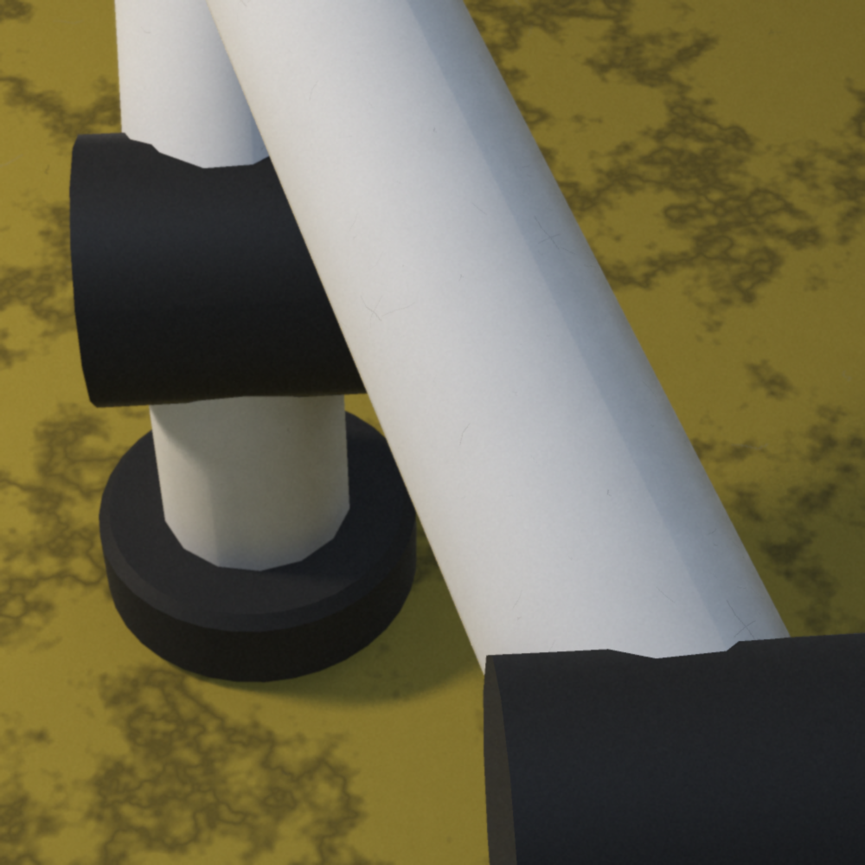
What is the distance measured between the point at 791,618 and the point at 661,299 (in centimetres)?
16.3

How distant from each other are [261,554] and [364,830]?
95mm

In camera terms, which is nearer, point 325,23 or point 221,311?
point 325,23

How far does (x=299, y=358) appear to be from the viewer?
0.61 metres

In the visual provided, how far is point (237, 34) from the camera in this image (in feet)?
1.81

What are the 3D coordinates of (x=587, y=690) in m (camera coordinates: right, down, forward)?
(0.030, 0.049, 0.408)

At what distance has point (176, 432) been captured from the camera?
0.66 meters

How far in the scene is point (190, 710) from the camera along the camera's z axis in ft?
2.30

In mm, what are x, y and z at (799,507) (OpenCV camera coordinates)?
(132, 27, 762)

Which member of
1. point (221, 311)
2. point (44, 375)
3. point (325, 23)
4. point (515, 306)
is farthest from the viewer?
point (44, 375)

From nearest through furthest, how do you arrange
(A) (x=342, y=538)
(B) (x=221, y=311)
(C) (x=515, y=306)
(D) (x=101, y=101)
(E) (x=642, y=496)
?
1. (E) (x=642, y=496)
2. (C) (x=515, y=306)
3. (B) (x=221, y=311)
4. (A) (x=342, y=538)
5. (D) (x=101, y=101)

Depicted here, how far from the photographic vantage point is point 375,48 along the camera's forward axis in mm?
519

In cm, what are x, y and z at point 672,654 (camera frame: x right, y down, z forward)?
(4.7, 4.4, 42.0)

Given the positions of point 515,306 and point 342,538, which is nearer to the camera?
point 515,306

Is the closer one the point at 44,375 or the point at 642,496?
the point at 642,496

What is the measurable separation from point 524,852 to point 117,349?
0.867ft

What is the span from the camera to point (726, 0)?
3.202 ft

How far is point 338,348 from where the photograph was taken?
24.16 inches

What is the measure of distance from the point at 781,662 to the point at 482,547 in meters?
0.07

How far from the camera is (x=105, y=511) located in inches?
28.22

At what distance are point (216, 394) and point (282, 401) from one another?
24 mm

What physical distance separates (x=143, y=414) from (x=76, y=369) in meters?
0.04

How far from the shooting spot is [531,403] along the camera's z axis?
45.7cm
